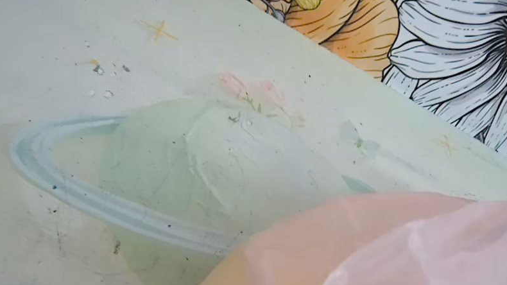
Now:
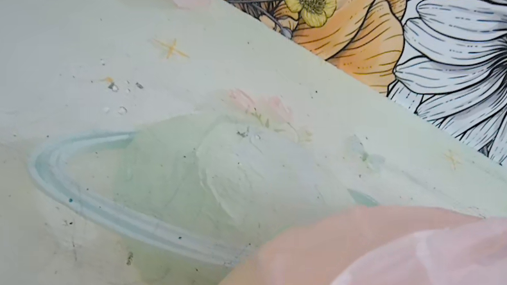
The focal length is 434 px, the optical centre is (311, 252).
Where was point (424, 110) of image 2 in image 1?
[420, 95]
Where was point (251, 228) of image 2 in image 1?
[243, 215]
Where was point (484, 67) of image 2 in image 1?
[481, 51]
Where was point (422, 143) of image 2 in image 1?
[417, 129]
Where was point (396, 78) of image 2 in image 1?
[391, 62]
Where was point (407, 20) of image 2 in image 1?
[403, 3]
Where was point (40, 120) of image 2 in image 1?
[22, 104]
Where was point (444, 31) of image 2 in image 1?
[440, 14]
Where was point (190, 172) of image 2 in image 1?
[179, 159]
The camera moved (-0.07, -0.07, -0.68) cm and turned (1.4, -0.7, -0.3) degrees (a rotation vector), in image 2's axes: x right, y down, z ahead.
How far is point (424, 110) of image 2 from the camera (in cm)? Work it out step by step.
Match in image 1: (420, 95)
Lens distortion: small, but non-square pixels can throw off triangulation
Depth by eye ≈ 56.3 cm
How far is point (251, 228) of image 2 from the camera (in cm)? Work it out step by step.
Match in image 1: (243, 215)
Lens distortion: small
Corrected for the turn = (243, 215) rotated by (-1.4, 0.7, 0.3) degrees = (249, 225)
Shift in y = 225 - 228 = -3 px, too small to triangulate
Depth by eye ≈ 30.1 cm
